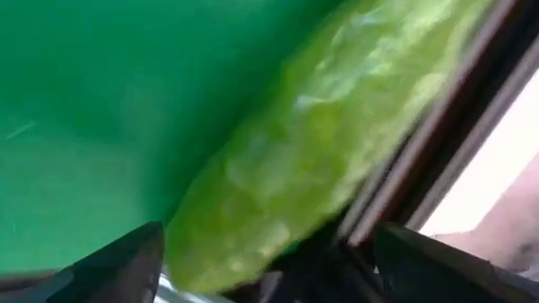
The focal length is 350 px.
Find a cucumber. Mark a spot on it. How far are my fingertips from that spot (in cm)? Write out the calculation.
Where the fingertips would meet: at (278, 241), depth: about 10.9 cm
Cucumber: at (320, 140), depth: about 11.7 cm
Ahead = object depth - fingertip depth = 11.7 - 10.9 = 0.8 cm
Right of the fingertips: about 1.5 cm
Down from the fingertips: about -3.2 cm
Total distance = sqrt(ahead^2 + right^2 + down^2) = sqrt(0.8^2 + 1.5^2 + (-3.2)^2) = 3.6 cm
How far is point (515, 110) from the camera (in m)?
0.190
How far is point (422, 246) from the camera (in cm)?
8.6
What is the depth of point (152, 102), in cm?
12.4
